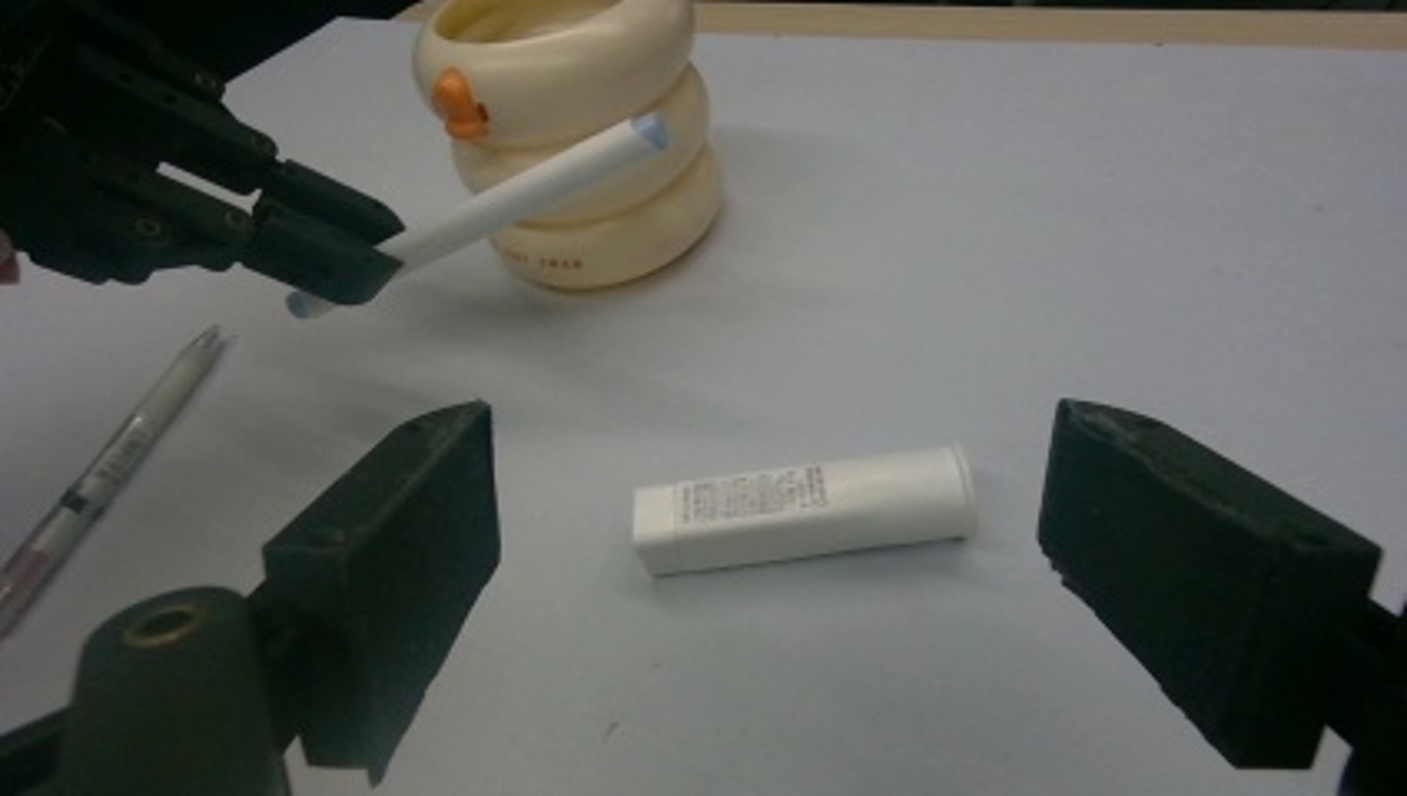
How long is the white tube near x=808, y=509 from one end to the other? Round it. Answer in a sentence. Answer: It comes to about 9 cm.
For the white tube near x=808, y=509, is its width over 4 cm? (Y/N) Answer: N
